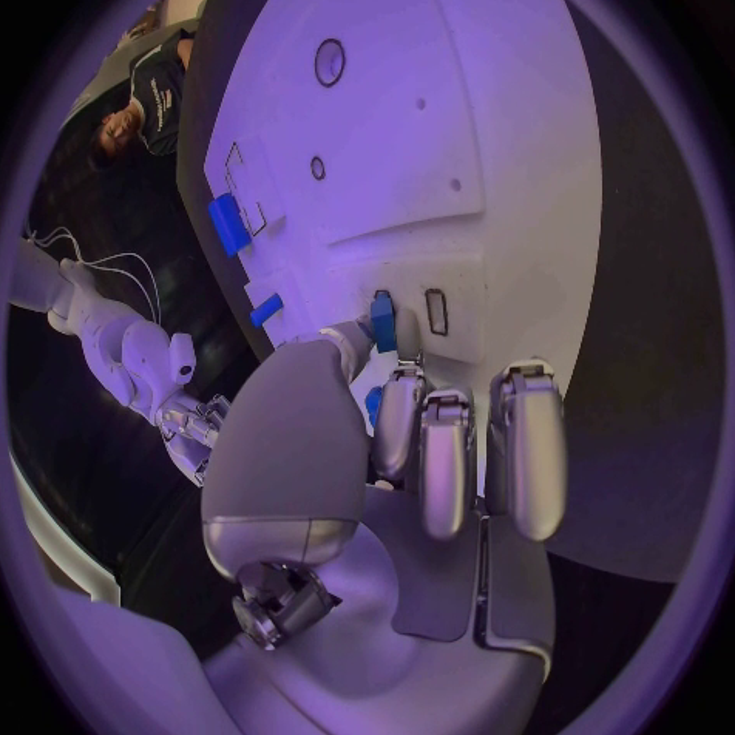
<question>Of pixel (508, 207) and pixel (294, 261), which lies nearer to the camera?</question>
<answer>Between pixel (508, 207) and pixel (294, 261), the one that comes first in depth is pixel (508, 207).</answer>
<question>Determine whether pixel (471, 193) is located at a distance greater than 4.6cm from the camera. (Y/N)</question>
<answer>Y.</answer>
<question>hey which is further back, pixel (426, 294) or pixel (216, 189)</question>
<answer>Seen from the camera, of pixel (426, 294) and pixel (216, 189) the further one is pixel (216, 189).</answer>
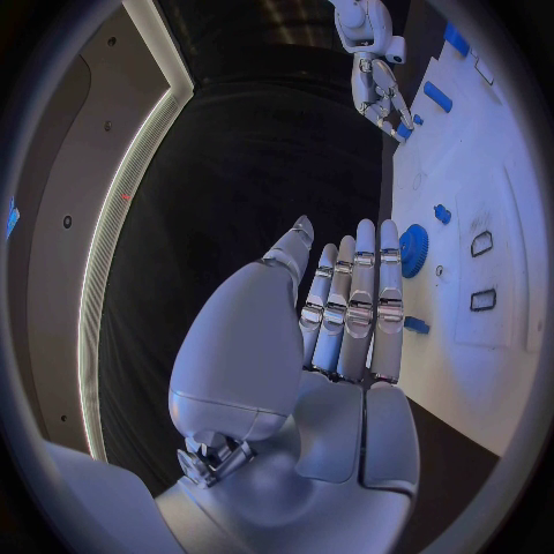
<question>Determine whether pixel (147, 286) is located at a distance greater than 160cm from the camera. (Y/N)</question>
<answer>N.</answer>
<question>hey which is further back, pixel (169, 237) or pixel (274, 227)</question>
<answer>Seen from the camera, of pixel (169, 237) and pixel (274, 227) the further one is pixel (169, 237).</answer>
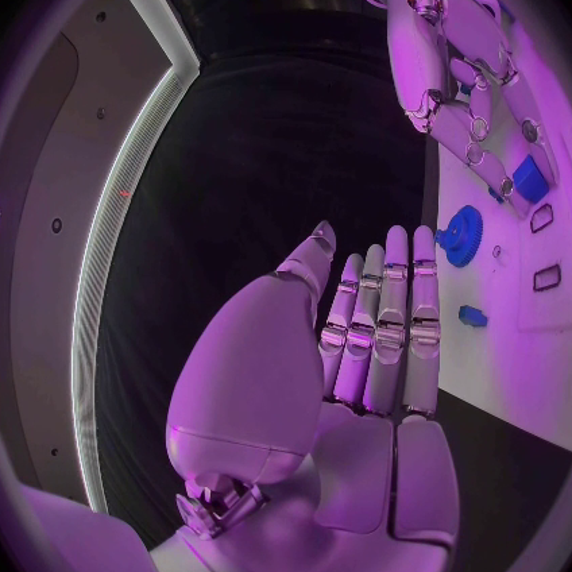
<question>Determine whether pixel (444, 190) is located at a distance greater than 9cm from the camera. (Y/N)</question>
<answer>Y.</answer>
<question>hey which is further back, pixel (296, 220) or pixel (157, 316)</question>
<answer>Seen from the camera, of pixel (296, 220) and pixel (157, 316) the further one is pixel (157, 316).</answer>
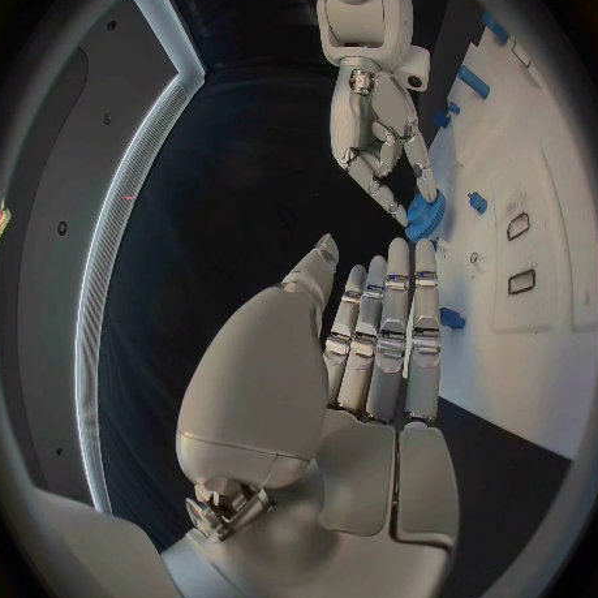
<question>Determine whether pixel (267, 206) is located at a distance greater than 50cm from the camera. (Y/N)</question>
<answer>Y.</answer>
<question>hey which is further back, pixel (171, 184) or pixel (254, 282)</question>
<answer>Seen from the camera, of pixel (171, 184) and pixel (254, 282) the further one is pixel (171, 184).</answer>
